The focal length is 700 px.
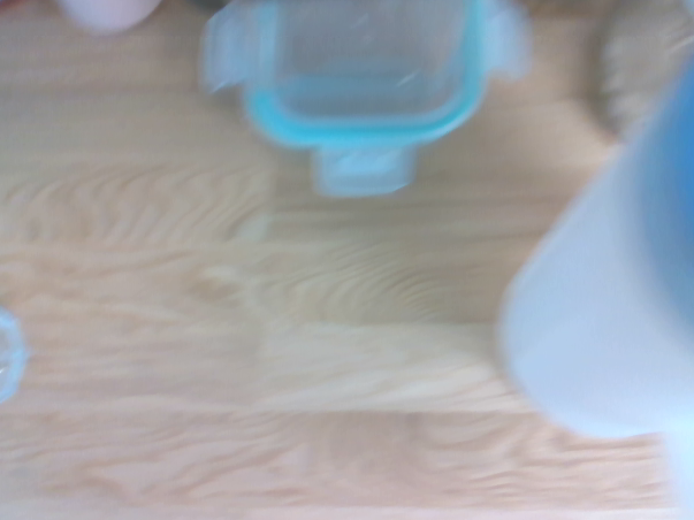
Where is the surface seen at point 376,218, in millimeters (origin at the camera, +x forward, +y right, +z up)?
(427, 18, 26)

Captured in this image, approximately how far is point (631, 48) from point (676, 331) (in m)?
0.29

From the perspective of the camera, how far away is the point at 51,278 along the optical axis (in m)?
0.41

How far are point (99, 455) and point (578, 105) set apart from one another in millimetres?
356

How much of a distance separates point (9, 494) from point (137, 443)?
0.07 m

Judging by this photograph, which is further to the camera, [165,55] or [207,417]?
[165,55]

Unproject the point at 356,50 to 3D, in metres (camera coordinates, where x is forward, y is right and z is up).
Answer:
(0.384, 0.005, 0.115)

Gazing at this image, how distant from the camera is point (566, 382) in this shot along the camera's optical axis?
1.057 ft

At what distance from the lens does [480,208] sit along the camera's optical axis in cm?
42.9

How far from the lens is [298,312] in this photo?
0.41 m

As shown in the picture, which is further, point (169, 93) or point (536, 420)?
point (169, 93)

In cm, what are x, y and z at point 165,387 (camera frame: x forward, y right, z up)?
(39.9, -10.4, -7.2)

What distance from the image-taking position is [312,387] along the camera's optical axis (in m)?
0.40

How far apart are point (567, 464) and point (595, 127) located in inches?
8.14

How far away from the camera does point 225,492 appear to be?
383mm

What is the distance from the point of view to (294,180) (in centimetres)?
43.3

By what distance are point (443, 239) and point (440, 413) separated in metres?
0.10

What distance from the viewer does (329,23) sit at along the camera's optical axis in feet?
1.27

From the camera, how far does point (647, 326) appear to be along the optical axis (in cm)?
23.0

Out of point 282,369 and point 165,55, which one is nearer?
point 282,369

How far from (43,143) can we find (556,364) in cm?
33.2
